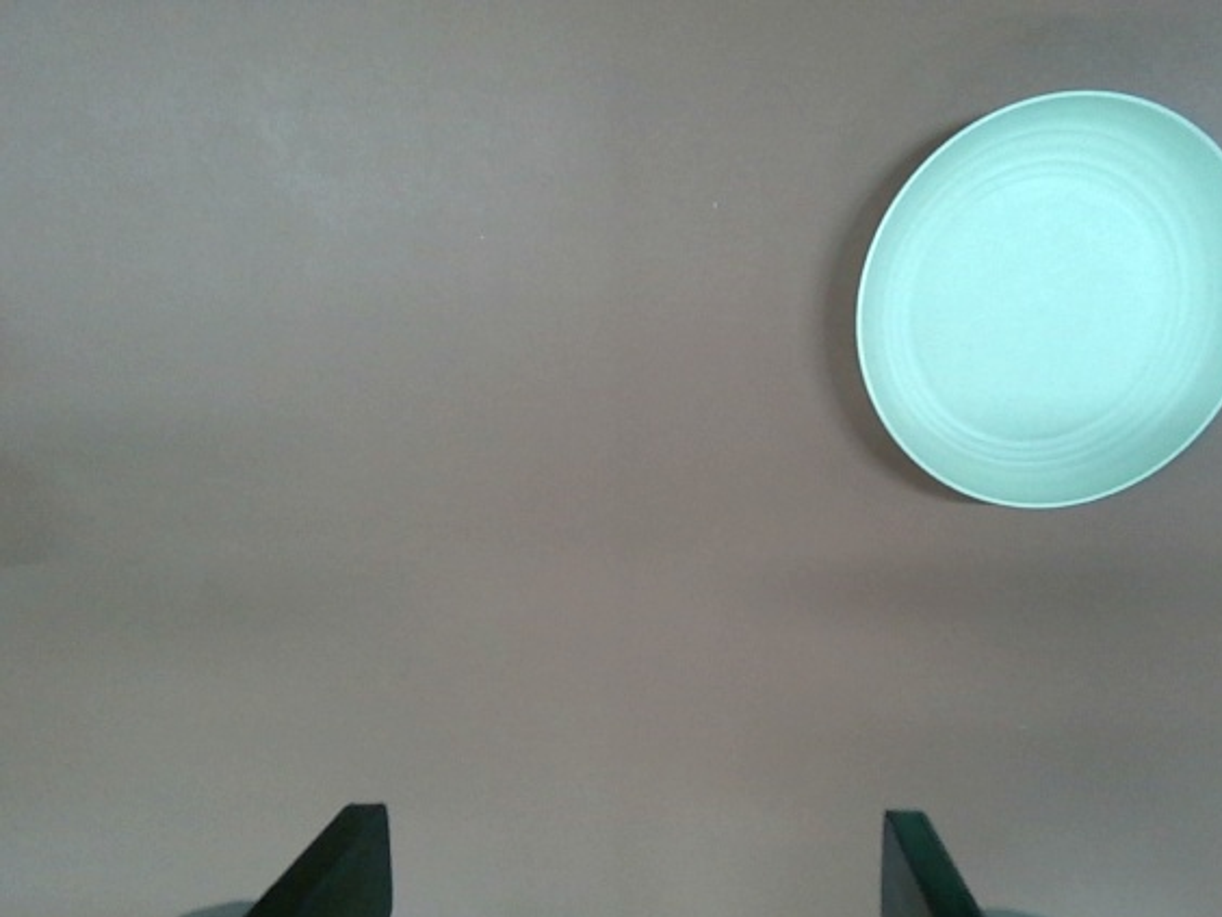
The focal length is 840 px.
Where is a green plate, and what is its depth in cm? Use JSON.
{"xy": [1067, 269], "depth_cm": 47.2}
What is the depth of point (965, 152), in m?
0.447
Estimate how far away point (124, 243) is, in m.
0.478
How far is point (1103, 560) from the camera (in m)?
0.526
